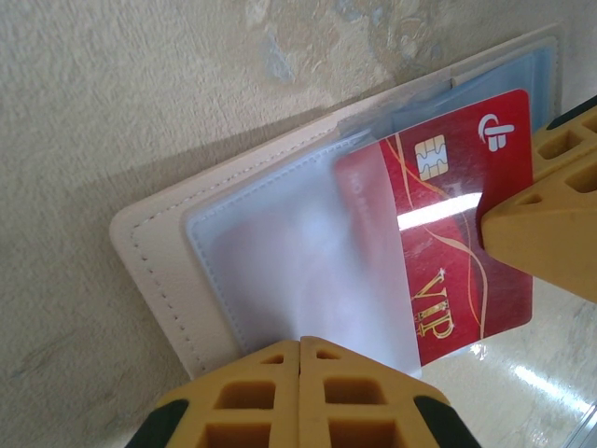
Input: Do you think the spot at pixel 465,214 or the spot at pixel 168,137 is closer to the camera?
Output: spot at pixel 168,137
Input: Do you think the spot at pixel 347,213 or the spot at pixel 113,93 is closer to the camera?
Output: spot at pixel 113,93
Input: Could you tell me how far apart the spot at pixel 465,214 and the spot at pixel 336,274 really are (millimetres)?
Output: 43
Input: Distance between the spot at pixel 347,213 and the spot at pixel 119,402 please
[millimetres]
Output: 71
Input: Let me know the depth of the spot at pixel 256,185. [millimetres]
Output: 84
Input: is the spot at pixel 119,402 further away than 100 mm from cam
Output: no
